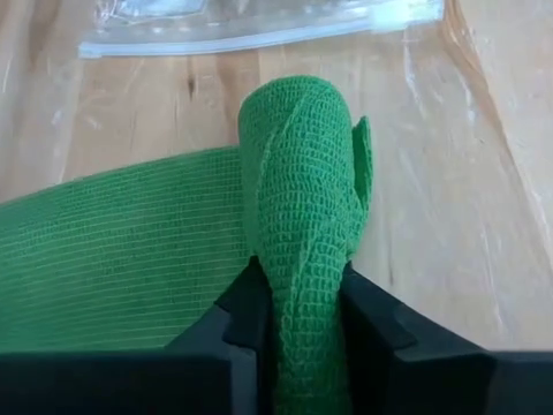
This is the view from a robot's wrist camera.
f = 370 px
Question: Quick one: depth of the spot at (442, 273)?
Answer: 11.9 cm

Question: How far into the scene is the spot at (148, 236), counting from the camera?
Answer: 13.7 cm

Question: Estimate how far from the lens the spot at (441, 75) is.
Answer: 14.6 cm

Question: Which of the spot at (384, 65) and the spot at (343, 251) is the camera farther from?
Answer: the spot at (384, 65)

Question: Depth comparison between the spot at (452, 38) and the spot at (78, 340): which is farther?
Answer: the spot at (452, 38)

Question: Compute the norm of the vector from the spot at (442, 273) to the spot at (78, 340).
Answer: 12.5 cm

